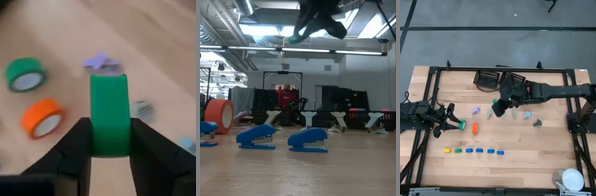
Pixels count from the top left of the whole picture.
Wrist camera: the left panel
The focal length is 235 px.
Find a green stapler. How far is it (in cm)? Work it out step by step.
Pixel: (109, 113)
Opposite edges: (110, 76), (110, 157)
Apparent span = 157 − 76 = 81 px
Real span ≈ 3.6 cm
Distance = focal length × real span / apparent span = 235 × 3.6 / 81 = 10.4 cm
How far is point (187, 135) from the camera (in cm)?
29.5
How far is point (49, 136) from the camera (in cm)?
35.9
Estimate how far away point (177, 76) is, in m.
0.32
